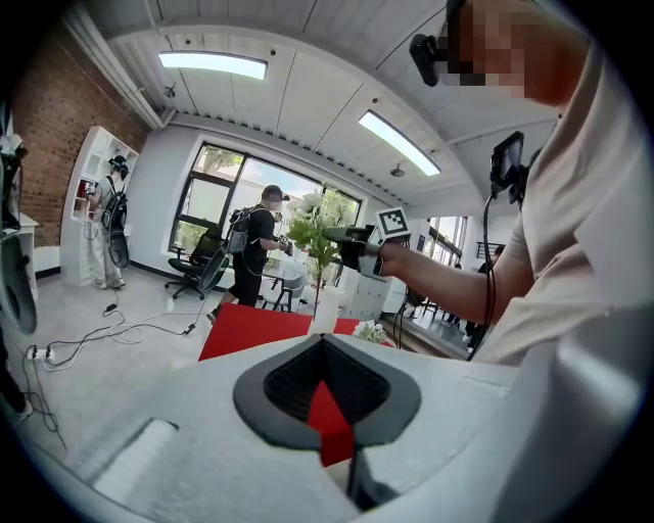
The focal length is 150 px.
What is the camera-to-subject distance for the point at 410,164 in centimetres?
210.0

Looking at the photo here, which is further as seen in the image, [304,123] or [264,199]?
[304,123]

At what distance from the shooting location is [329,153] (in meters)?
2.50

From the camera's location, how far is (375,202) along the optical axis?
331.7 cm

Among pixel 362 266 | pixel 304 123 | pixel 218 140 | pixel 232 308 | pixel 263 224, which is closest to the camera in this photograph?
pixel 362 266

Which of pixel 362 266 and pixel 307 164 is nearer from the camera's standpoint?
pixel 362 266

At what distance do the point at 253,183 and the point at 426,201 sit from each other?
3746mm

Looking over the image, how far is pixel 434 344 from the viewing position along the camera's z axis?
2.18 meters

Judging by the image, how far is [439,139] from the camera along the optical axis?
119.4cm

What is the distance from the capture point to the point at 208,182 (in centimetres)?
237.1

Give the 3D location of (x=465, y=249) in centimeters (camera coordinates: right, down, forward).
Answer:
(492.5, -32.1, 423.0)

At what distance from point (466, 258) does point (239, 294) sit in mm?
6361

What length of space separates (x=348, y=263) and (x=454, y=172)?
9.162 feet

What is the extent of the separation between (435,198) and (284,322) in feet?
12.13

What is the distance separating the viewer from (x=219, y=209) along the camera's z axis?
8.269 ft

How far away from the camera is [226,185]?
248.2 centimetres

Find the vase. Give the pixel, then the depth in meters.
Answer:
(325, 308), 0.533 meters

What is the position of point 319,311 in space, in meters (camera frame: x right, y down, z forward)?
(-0.013, 0.188, 0.541)
